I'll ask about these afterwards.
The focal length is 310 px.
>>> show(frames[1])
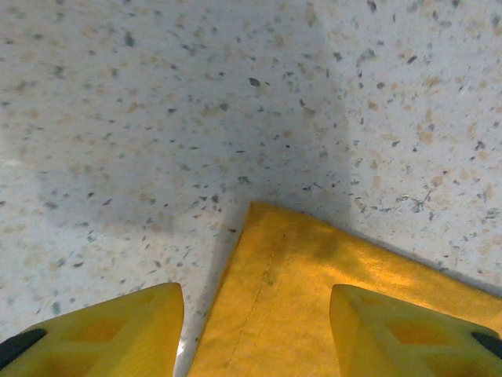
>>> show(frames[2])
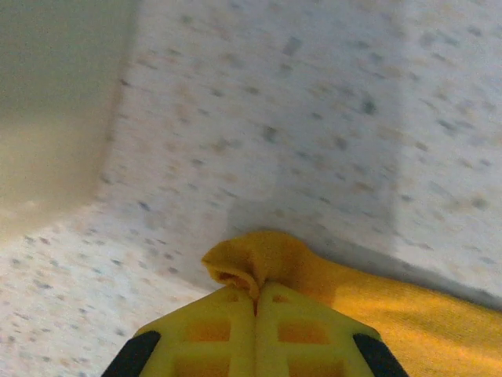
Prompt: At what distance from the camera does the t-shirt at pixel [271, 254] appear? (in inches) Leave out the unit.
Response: 3.6

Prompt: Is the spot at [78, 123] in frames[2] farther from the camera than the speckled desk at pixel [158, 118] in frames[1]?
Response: no

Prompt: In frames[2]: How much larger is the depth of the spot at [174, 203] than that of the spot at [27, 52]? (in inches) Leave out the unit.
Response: 1.4

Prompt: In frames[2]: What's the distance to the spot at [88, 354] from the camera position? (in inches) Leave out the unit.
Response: 4.4

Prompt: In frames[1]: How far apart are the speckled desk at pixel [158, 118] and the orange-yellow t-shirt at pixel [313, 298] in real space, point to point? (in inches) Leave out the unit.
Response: 3.4

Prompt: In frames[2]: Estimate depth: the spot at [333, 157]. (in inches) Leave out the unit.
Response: 3.4

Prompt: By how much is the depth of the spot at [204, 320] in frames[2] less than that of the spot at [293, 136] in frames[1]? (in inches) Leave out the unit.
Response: 1.3

